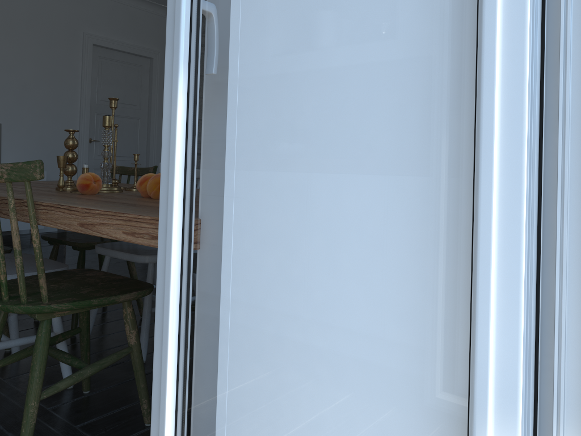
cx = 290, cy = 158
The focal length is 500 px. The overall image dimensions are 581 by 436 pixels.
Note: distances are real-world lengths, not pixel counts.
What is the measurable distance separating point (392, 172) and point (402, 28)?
478cm

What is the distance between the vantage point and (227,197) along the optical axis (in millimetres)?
15806

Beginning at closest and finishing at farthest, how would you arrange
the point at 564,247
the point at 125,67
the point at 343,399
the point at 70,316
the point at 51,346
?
the point at 564,247 < the point at 51,346 < the point at 70,316 < the point at 125,67 < the point at 343,399

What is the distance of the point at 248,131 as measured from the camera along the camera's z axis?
16.2 metres

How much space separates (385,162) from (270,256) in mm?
4952

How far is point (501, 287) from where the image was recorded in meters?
0.49

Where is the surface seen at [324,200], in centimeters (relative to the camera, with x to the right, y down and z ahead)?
(113, 139, 1665)

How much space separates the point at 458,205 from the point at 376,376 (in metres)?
5.97

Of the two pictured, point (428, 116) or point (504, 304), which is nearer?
point (504, 304)

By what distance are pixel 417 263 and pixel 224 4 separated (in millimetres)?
10260

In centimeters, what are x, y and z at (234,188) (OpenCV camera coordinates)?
(-180, 95, 1592)

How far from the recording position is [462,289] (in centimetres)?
1592

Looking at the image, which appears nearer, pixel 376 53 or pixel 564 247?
pixel 564 247

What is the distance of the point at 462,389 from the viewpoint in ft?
49.1

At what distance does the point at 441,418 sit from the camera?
48.3 ft

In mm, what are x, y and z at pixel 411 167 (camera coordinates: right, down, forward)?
(4060, 313, 16746)

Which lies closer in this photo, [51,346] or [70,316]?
[51,346]

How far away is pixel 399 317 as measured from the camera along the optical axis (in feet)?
52.2

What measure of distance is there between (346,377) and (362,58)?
33.1ft

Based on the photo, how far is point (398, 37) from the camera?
53.9 ft

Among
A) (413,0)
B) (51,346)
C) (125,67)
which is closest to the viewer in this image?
(51,346)

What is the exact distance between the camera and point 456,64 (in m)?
16.4

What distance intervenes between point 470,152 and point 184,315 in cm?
1201
